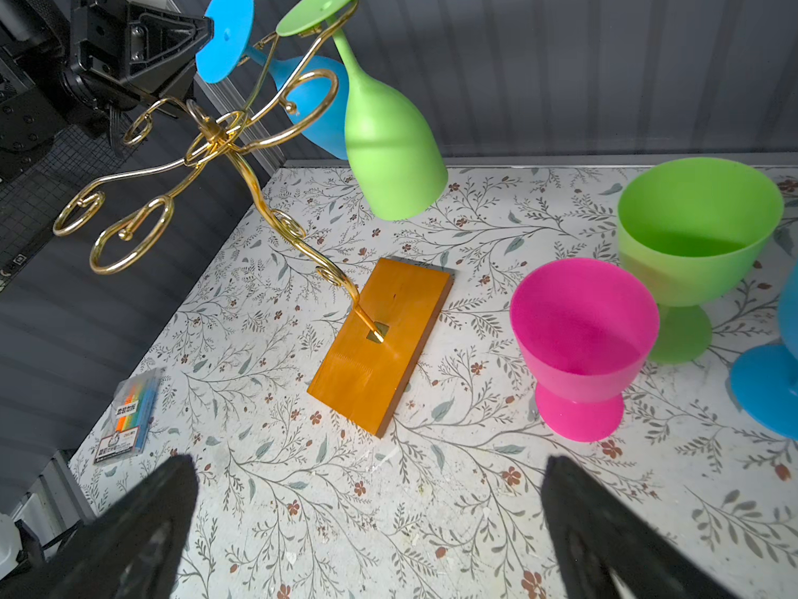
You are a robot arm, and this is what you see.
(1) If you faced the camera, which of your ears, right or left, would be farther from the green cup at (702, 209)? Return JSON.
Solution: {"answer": "right"}
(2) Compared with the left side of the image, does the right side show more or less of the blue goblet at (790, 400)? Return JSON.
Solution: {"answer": "more"}
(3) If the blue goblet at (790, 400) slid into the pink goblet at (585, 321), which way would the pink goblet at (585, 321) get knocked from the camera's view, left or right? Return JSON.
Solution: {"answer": "left"}
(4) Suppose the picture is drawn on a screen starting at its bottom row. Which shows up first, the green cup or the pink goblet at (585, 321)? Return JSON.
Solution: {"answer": "the pink goblet"}
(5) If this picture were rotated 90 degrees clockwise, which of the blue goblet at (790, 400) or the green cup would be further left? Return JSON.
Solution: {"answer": "the blue goblet"}
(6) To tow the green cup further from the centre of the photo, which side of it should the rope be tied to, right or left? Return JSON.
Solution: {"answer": "right"}
